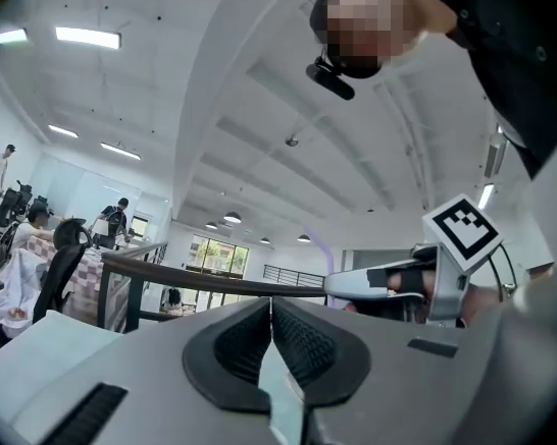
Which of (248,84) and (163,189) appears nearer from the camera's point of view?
(248,84)

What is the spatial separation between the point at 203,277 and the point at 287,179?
4.039 meters

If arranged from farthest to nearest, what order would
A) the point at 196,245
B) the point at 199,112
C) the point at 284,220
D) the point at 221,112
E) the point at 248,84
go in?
the point at 284,220
the point at 196,245
the point at 221,112
the point at 248,84
the point at 199,112

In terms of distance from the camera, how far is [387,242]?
448.2 centimetres

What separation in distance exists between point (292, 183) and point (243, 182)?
1.519 m

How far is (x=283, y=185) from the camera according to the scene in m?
4.744

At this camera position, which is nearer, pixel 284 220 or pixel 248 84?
pixel 248 84

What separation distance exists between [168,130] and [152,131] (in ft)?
1.827

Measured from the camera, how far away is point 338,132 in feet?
8.279

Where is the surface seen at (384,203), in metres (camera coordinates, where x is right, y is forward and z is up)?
(3.199, 4.171, 0.597)

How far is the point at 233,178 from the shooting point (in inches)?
178.68

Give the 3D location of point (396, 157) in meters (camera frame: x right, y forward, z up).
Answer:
(2.452, 2.647, 1.360)

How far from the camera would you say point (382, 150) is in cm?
260.6

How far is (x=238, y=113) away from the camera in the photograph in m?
2.459

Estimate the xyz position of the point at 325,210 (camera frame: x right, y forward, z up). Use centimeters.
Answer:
(186.2, 591.1, 48.5)

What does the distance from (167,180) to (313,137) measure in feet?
13.976

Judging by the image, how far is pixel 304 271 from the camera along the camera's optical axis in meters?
6.391

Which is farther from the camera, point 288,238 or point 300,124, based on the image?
point 288,238

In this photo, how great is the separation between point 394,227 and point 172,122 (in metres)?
6.783

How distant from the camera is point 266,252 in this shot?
7603mm

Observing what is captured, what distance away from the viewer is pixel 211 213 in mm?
6804

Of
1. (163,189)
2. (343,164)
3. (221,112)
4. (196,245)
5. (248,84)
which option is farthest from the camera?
(196,245)

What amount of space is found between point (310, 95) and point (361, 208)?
439.3 cm
